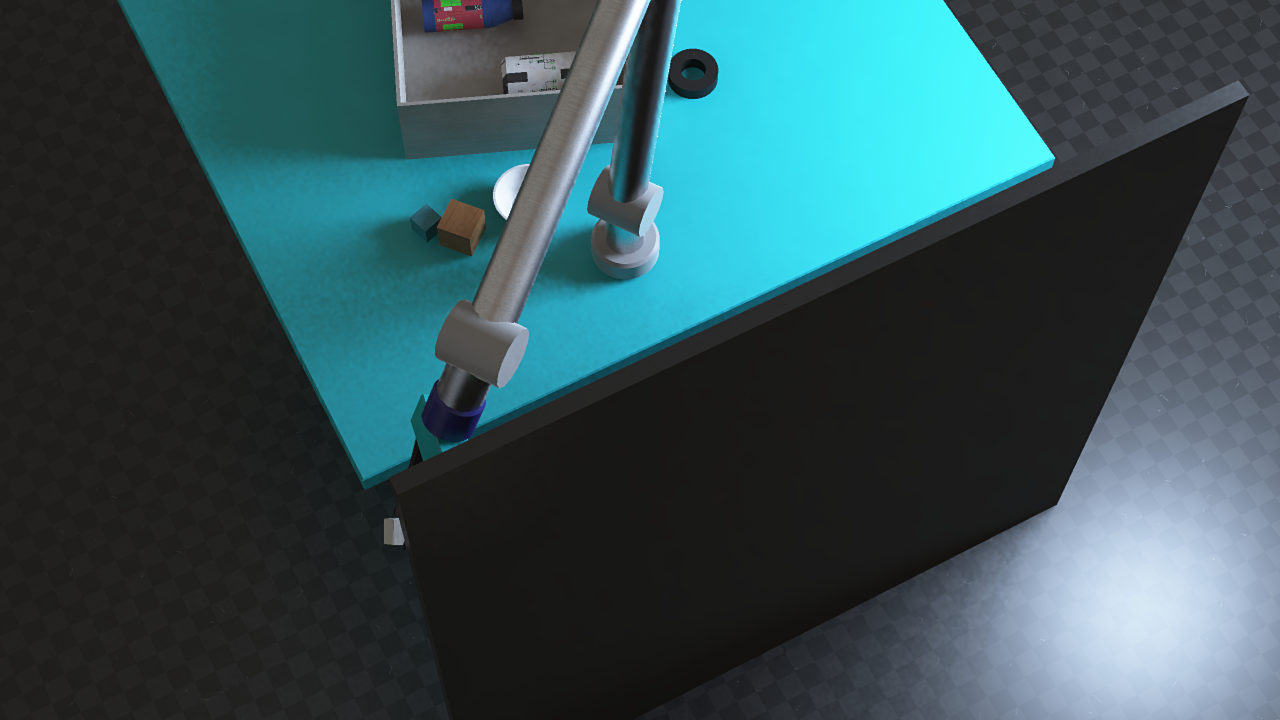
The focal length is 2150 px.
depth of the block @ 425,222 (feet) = 8.5
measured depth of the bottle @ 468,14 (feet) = 8.8
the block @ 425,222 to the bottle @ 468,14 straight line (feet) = 1.0
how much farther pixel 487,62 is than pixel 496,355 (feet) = 2.3
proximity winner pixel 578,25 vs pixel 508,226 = pixel 508,226
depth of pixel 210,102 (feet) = 8.8
